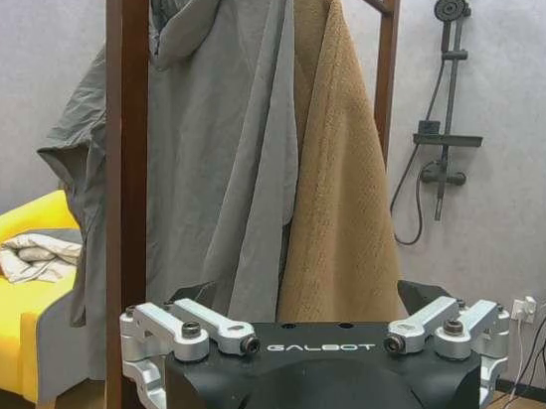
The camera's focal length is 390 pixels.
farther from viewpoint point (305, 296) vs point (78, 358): Point (78, 358)
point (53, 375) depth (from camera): 124 cm
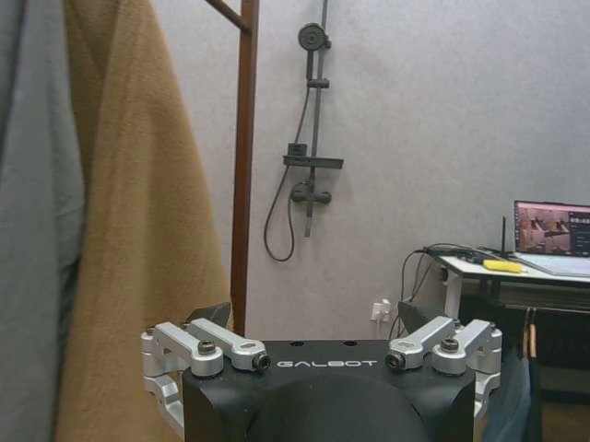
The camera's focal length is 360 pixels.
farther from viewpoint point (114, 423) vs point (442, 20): Point (442, 20)
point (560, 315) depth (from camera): 133 cm
